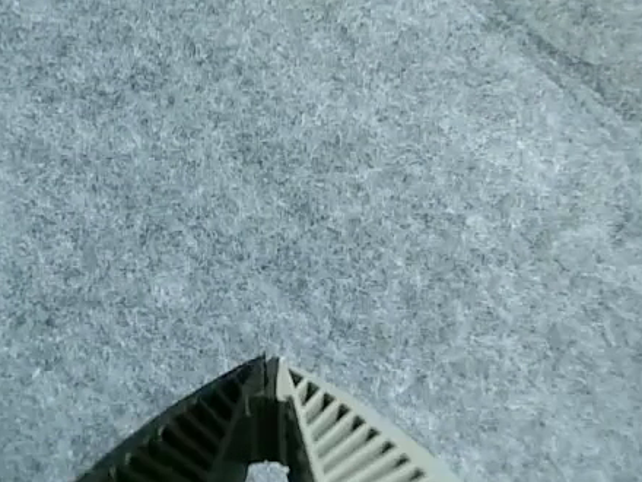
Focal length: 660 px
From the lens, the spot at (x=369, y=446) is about 9.8 centimeters away.
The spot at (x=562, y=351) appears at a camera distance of 15.9 centimeters.
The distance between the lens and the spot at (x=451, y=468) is 15.1 centimeters.
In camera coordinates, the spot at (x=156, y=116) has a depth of 17.4 centimeters.
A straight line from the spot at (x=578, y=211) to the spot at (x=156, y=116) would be 11.1 centimeters long.
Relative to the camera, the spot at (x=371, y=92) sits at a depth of 17.8 centimeters.
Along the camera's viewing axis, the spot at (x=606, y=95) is 18.0 centimeters out.
